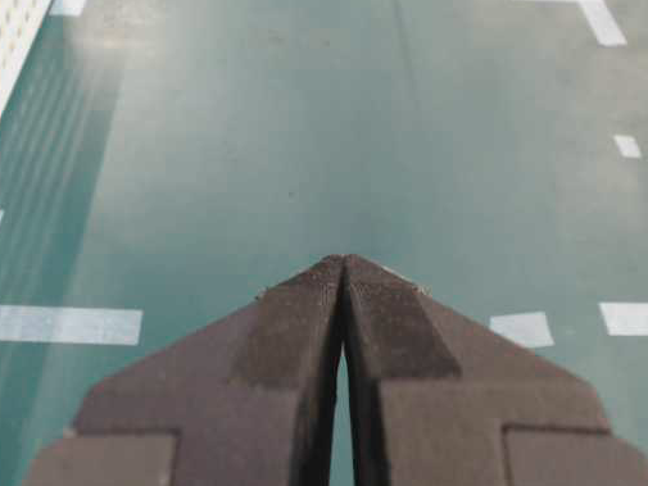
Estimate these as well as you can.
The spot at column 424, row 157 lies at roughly 16.2 inches from the camera.
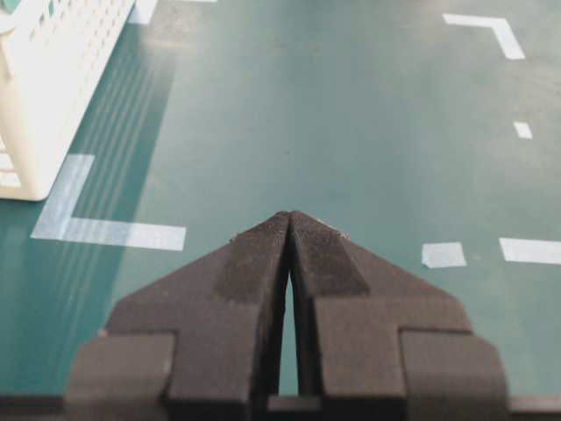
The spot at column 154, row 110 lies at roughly 15.8 inches from the camera.
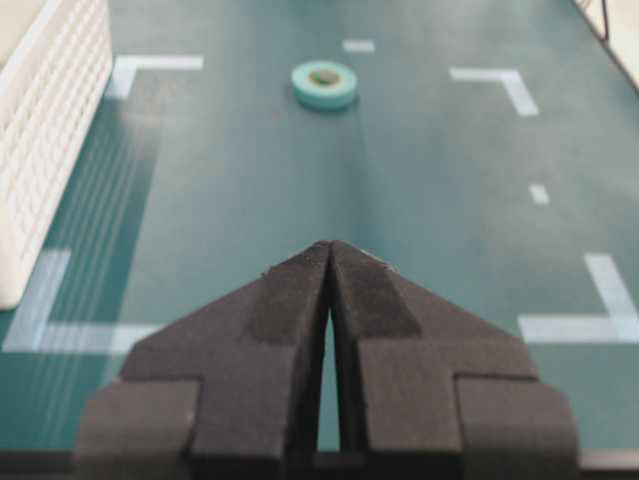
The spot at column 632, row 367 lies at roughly 13.5 inches from the camera.
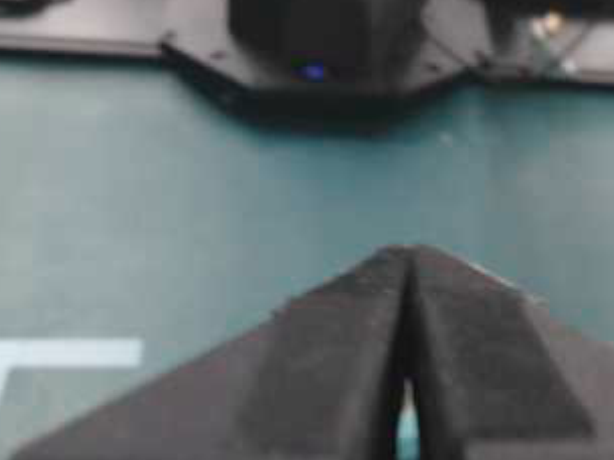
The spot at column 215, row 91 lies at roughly 29.4 inches from the camera.
